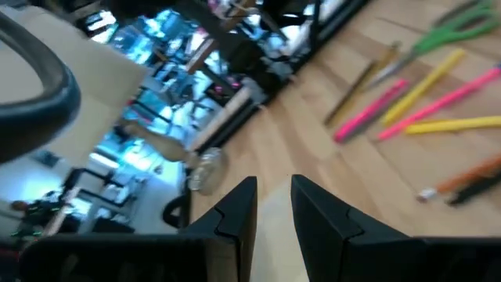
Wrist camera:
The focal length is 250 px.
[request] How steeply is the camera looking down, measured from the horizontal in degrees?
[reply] 30 deg
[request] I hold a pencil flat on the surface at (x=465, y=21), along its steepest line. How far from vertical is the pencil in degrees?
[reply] 87 deg
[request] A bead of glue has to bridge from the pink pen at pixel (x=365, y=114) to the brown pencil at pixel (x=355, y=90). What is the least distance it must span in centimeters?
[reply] 2.9 cm
